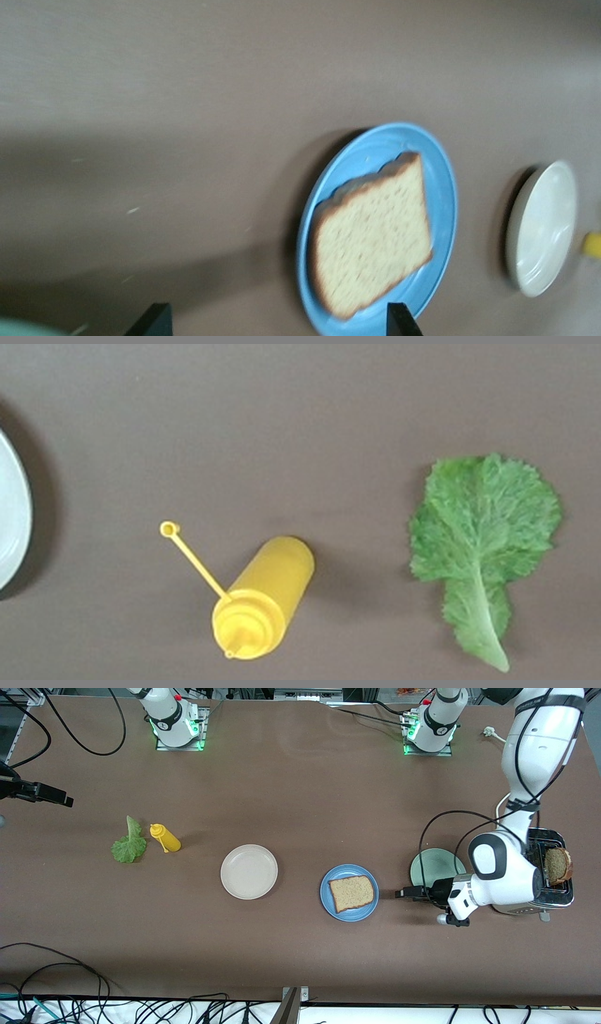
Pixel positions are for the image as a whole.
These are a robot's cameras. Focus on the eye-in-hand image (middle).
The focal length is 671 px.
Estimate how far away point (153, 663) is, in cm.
60.0
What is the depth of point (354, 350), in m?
0.502
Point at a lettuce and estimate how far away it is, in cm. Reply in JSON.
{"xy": [481, 542], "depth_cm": 52.3}
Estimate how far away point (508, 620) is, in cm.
55.7
